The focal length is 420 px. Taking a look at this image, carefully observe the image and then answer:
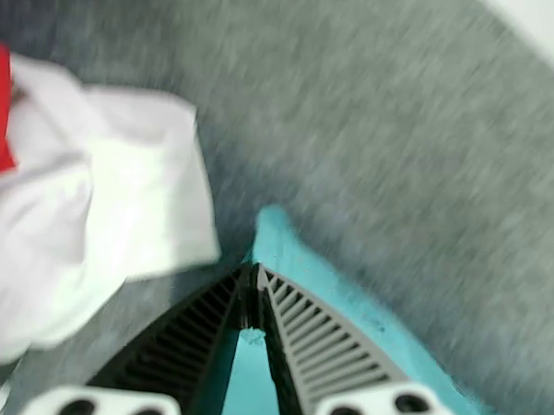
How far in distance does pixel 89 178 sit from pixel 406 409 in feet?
0.598

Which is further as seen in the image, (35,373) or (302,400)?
(35,373)

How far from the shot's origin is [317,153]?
9.57 inches

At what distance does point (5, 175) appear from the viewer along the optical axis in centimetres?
19.8

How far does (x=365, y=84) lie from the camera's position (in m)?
0.244

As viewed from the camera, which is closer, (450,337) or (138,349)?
(138,349)

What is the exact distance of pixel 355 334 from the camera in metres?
0.093

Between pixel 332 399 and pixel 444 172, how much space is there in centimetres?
21.1

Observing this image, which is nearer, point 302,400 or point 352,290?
point 302,400

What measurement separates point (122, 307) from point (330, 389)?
6.91 inches

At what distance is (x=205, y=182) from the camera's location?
0.752 ft

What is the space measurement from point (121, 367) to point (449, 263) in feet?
0.722

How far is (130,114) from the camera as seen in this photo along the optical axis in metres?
0.213

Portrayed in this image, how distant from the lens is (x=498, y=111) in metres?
0.263

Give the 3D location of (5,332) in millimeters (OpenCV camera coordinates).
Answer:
(-124, 57, 189)

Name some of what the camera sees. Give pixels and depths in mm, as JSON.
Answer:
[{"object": "white shirt", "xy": [100, 214], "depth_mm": 208}]

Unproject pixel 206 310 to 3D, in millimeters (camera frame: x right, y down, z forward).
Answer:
(-18, 26, 107)

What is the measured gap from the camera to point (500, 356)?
0.897 feet
